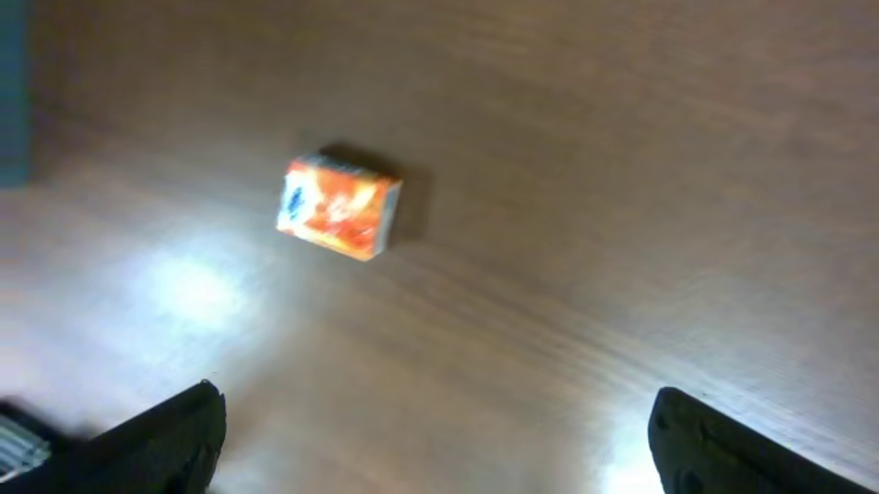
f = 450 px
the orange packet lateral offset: 7 cm to the left
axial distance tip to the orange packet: 21 cm
